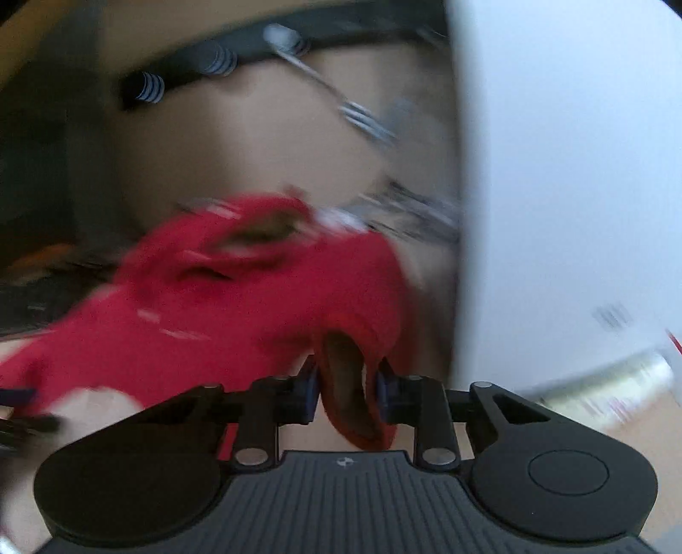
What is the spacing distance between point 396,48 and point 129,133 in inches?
18.52

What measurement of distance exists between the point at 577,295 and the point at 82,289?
2.144 feet

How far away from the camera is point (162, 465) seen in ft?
0.156

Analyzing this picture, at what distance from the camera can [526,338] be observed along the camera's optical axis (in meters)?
0.129

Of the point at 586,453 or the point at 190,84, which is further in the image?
the point at 190,84

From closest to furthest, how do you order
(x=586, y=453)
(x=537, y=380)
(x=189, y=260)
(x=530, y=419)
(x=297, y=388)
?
(x=586, y=453) < (x=530, y=419) < (x=297, y=388) < (x=537, y=380) < (x=189, y=260)

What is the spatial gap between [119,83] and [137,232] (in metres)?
0.292

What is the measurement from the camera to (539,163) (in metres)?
0.090

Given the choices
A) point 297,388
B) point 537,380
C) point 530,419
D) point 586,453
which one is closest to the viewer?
point 586,453

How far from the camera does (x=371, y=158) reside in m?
0.468

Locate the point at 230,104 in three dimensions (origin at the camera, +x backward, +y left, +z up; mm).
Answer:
(-413, 189, 297)

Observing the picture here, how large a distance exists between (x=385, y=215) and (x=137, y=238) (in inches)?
18.23

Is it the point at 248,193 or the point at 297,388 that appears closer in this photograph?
the point at 297,388

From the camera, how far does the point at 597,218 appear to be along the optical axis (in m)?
0.096

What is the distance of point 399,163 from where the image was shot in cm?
44.8

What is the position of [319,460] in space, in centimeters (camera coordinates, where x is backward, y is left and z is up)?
(-5.6, 0.6, -3.3)

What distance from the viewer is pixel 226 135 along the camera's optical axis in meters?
0.440

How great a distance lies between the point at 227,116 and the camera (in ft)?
1.389

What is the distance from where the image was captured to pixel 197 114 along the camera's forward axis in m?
0.416

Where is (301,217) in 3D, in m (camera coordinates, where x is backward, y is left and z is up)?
(-0.306, 0.048, 0.074)

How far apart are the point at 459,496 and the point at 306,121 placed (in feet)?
1.639

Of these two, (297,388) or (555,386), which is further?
(555,386)

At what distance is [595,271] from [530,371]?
6.1 cm
